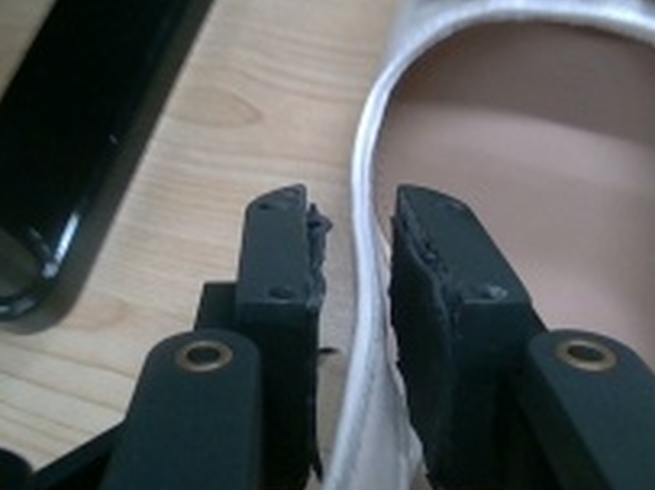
The picture puts the point at 340,33 at a depth of 7.2in.
The camera's distance to the point at 230,46 comes out to 7.3in.
In this image, the depth of the point at 327,169 is roughly 6.7in.
Of the point at 275,333 and the point at 340,40, the camera is farther from the point at 340,40.
The straight-line distance between the point at 340,40 and the point at 127,104 is 2.3in.
The depth of the point at 598,269 is 6.1in.
In this image, the depth of the point at 127,104 is roughly 6.7in.
